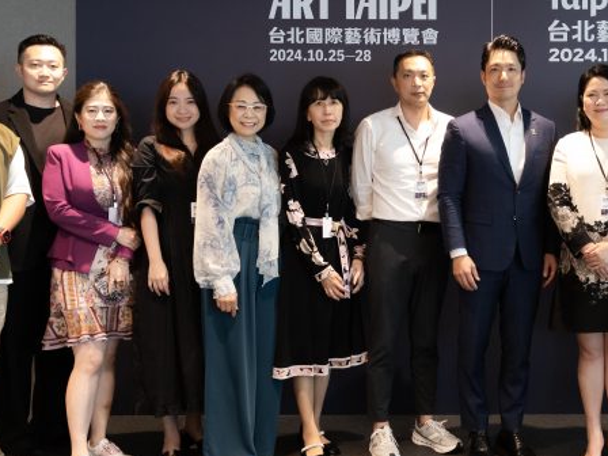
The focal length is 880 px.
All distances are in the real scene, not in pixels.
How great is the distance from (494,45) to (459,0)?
0.85 meters

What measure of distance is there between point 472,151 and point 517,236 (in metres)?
0.40

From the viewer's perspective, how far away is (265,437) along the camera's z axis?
3.80 m

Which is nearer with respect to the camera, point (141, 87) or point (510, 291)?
point (510, 291)

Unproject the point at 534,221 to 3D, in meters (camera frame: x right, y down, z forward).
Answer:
(0.95, -0.02, 3.56)

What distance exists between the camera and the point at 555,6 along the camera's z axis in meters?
4.23

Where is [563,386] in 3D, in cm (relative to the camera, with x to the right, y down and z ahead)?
(131, 80, 438)

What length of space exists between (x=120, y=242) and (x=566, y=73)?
225 cm

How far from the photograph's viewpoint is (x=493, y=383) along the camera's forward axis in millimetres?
4422

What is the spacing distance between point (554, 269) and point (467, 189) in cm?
53

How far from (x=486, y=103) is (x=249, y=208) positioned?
1187 mm

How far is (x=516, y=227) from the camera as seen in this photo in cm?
354

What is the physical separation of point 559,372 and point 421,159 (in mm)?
1440

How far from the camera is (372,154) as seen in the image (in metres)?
3.79

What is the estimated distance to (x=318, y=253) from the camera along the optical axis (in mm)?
3688

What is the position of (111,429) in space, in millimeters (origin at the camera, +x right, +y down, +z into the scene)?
(-913, 976, 4646)

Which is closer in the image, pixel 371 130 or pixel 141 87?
pixel 371 130

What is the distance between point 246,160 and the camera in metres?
3.59

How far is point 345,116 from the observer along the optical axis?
3.79 m

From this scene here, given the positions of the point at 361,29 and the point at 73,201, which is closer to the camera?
the point at 73,201

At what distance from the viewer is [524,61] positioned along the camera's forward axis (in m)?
3.89
